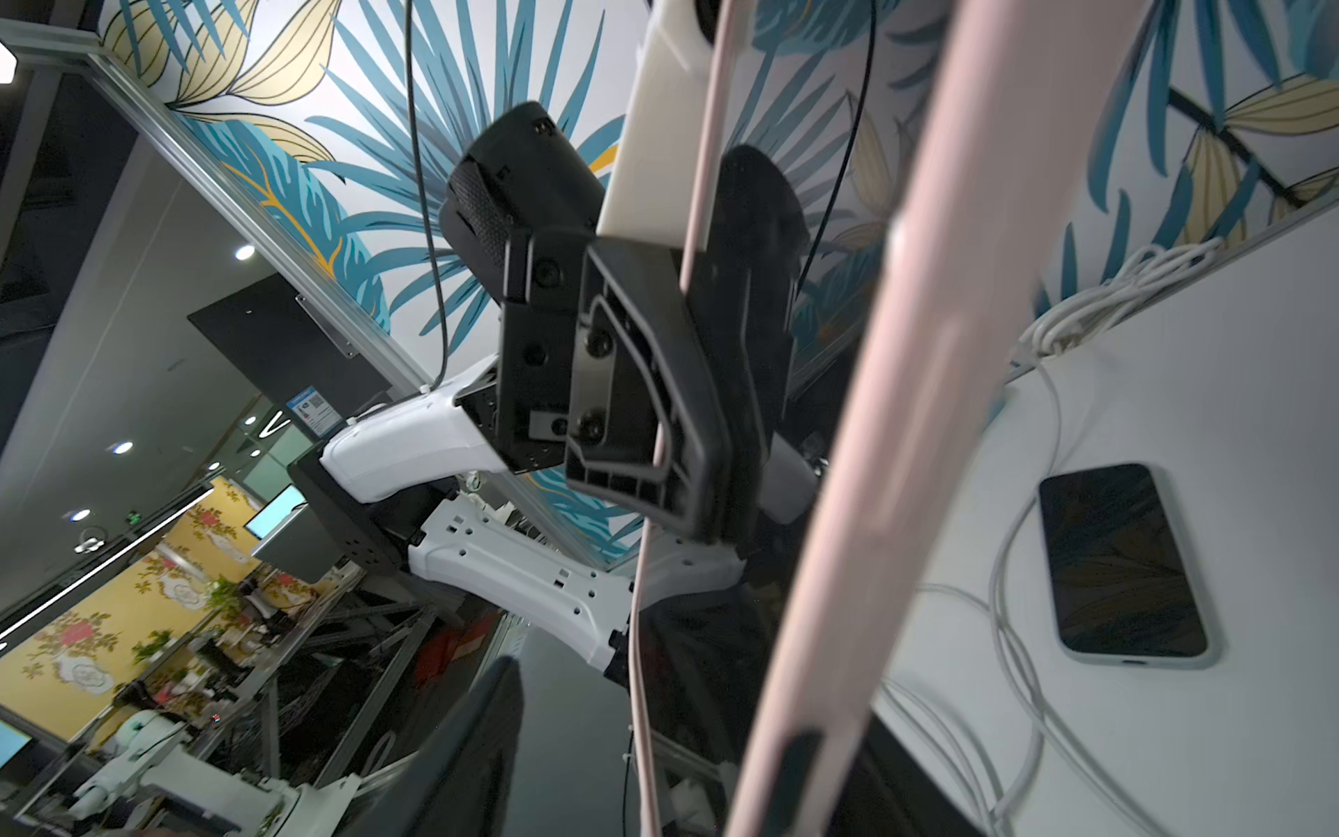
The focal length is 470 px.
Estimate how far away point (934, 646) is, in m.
0.38
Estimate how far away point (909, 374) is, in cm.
4.5
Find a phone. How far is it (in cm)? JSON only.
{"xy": [1123, 588], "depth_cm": 31.8}
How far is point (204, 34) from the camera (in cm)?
53.3
